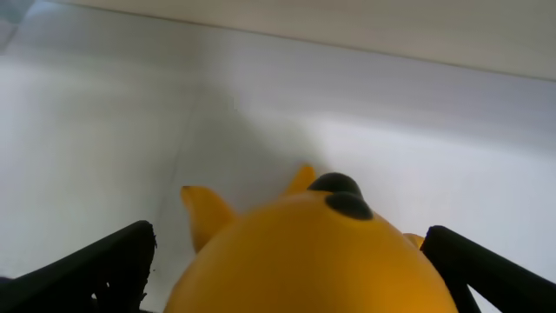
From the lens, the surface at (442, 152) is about 177 mm away.
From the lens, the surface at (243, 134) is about 185 mm away.
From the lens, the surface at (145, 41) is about 211 mm away.
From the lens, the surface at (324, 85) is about 194 mm away.
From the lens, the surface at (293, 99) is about 192 mm away.
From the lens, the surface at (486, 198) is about 167 mm away.
